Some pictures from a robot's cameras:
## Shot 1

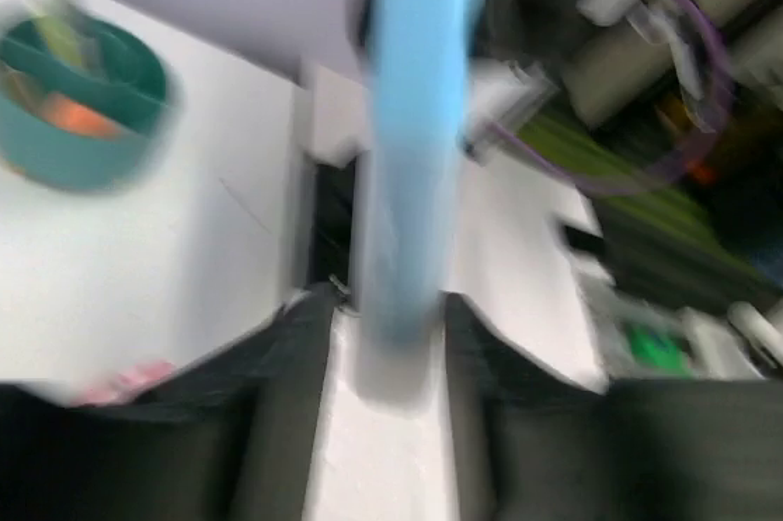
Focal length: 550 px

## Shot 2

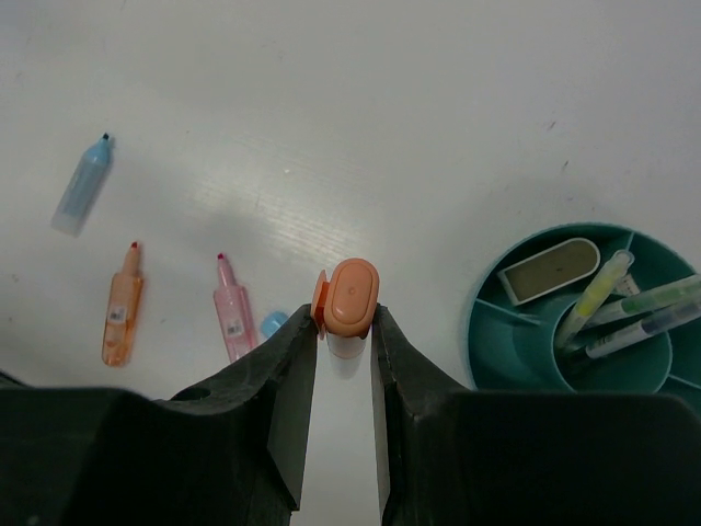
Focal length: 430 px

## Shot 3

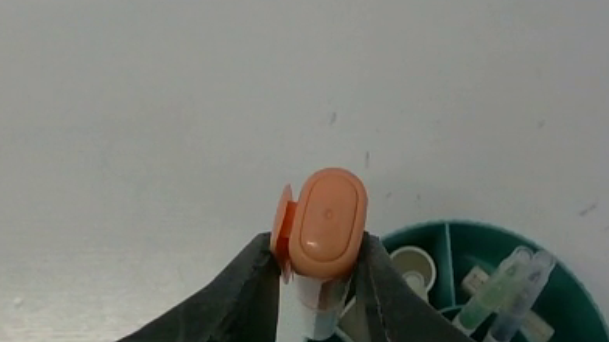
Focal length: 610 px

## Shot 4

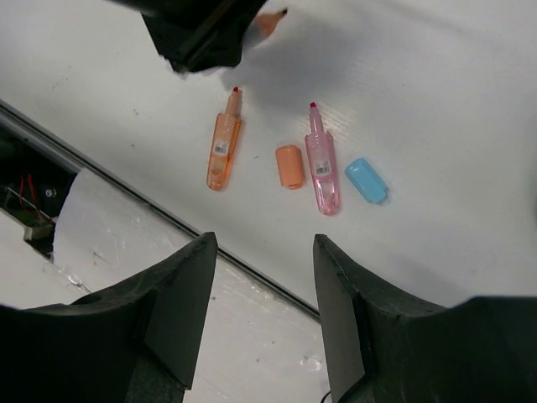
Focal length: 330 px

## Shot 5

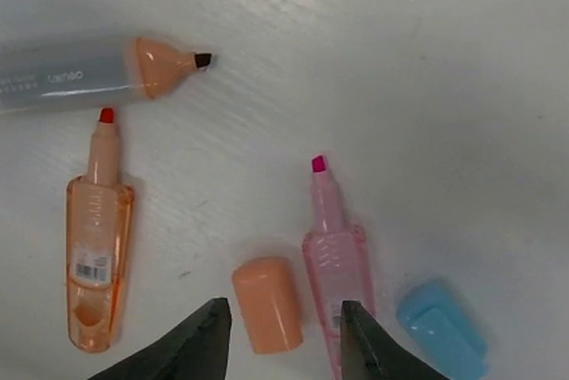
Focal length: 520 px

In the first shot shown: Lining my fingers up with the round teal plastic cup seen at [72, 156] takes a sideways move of 0.273 metres to the left.
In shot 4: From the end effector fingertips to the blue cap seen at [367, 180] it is 0.194 metres.
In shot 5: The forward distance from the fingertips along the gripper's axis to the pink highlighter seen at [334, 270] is 0.051 metres.
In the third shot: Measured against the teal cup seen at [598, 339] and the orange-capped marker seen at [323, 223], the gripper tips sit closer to the orange-capped marker.
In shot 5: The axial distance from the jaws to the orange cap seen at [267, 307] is 0.042 metres.
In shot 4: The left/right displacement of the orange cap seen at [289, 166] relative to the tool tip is 0.019 metres to the right.
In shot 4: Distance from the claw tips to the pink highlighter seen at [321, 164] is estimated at 0.194 metres.
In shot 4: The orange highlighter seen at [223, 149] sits 0.225 metres from the gripper's fingertips.
